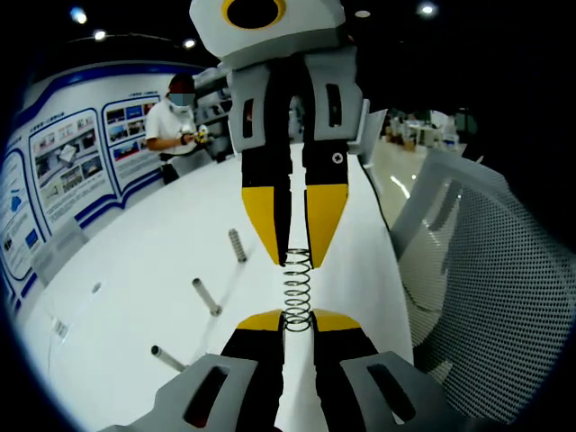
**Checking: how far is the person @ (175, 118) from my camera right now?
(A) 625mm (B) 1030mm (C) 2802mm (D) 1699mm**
(B) 1030mm

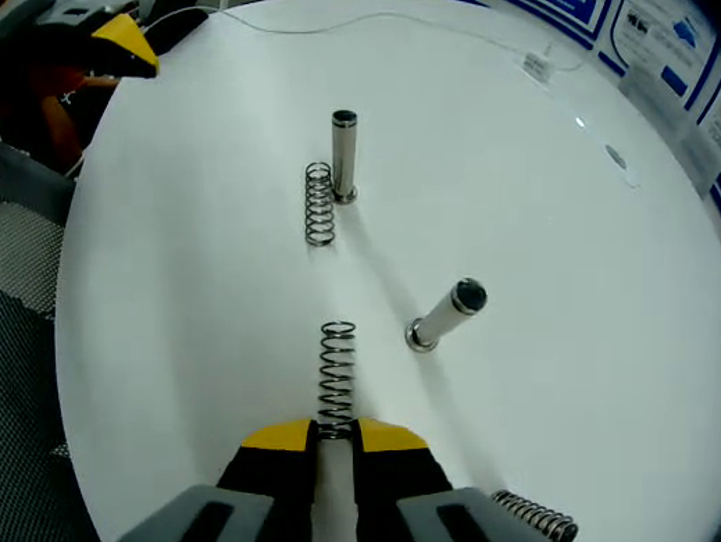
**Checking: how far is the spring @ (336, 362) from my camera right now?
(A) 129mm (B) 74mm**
(A) 129mm

